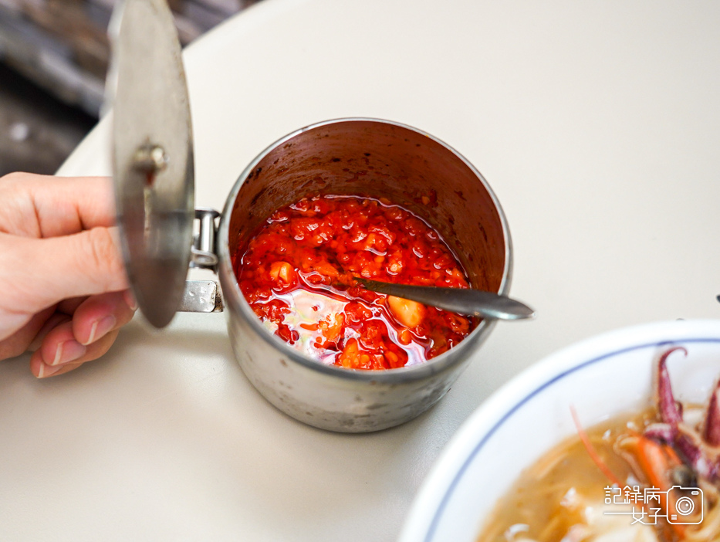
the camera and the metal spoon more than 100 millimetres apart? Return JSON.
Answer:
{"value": true}
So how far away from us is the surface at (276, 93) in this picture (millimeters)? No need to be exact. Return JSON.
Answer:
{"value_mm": 348}
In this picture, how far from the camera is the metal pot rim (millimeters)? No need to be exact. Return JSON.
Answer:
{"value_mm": 228}
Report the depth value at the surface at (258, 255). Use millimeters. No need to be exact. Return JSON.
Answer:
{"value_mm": 294}
